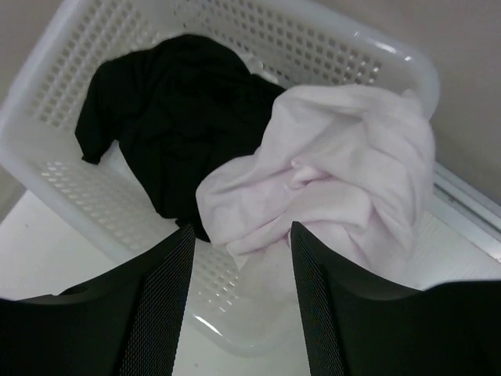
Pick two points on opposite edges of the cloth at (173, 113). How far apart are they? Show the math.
Physical span ≈ 16.9 cm
Edge pixels: (138, 179), (214, 40)
Span in the image = sqrt((214 - 138)^2 + (179 - 40)^2) = 158 px
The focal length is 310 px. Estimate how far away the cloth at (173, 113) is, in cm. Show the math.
Distance from the camera = focal length * physical span / span in the image = 310 * 16.9 / 158 = 33.2 cm
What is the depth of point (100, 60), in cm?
34.1
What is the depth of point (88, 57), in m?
0.329
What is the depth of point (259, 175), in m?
0.279
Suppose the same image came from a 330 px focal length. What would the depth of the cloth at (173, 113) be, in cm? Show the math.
Distance from the camera = focal length * physical span / span in the image = 330 * 16.9 / 158 = 35.3 cm
